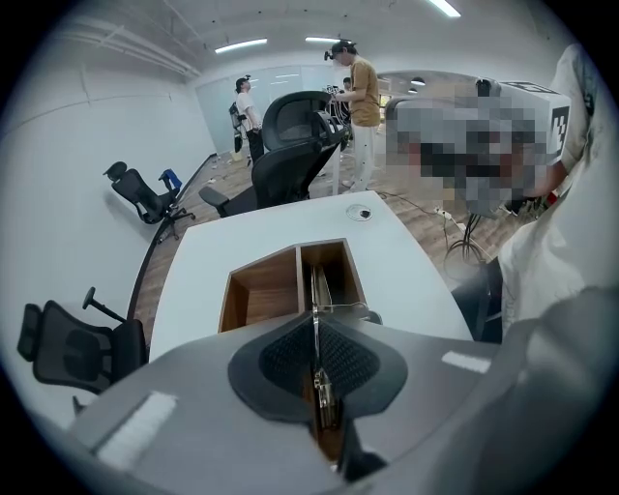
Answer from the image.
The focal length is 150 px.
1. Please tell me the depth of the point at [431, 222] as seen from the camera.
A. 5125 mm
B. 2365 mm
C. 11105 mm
B
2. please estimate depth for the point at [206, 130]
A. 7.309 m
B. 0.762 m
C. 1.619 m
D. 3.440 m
A
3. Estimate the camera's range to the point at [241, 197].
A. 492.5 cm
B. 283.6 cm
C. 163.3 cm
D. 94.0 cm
C
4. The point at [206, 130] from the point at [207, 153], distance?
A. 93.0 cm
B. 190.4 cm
B
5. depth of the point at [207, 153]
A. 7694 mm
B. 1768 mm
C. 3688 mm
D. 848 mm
A
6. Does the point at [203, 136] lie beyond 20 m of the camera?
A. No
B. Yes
A
